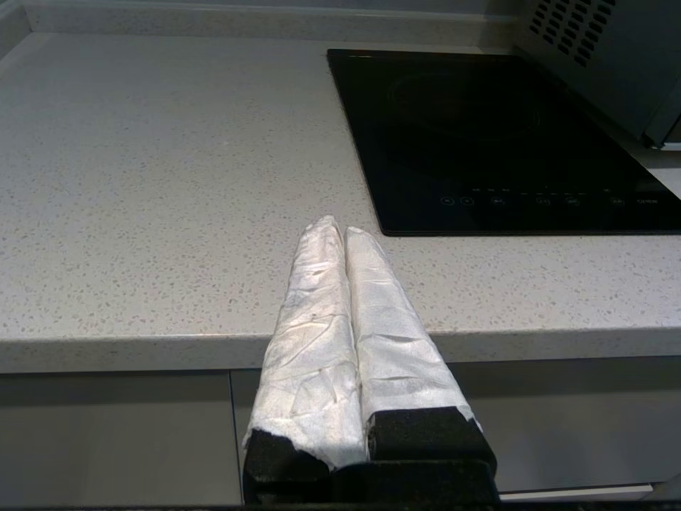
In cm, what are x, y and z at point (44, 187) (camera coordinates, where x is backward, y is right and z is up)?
(-38.9, -26.2, 6.0)

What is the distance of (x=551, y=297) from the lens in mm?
362

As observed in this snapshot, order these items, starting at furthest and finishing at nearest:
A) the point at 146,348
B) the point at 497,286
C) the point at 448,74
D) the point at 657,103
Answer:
1. the point at 448,74
2. the point at 657,103
3. the point at 497,286
4. the point at 146,348

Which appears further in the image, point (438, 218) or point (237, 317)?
point (438, 218)

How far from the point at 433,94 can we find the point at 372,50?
16.6 centimetres

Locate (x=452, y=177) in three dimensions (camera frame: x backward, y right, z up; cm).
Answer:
(-46.6, 10.8, 7.6)

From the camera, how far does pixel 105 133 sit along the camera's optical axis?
0.47 metres

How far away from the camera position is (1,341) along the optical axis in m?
0.27

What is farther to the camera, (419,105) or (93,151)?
(419,105)

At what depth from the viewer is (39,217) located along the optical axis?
360 millimetres

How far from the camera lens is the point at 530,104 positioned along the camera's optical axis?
61.8cm

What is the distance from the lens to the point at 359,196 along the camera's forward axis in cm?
43.4

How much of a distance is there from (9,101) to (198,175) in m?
0.27

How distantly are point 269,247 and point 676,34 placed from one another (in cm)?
45.4

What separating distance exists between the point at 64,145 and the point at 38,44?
0.31m

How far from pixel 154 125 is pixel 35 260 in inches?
8.75

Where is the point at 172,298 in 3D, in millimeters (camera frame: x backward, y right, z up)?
(-314, -117, -30)

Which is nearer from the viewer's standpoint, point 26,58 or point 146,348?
point 146,348

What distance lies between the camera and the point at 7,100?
0.50m

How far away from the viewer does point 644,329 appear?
351 mm

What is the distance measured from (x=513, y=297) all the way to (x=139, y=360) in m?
0.27

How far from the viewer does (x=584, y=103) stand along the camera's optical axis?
642 millimetres

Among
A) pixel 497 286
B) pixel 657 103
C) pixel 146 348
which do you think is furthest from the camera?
pixel 657 103
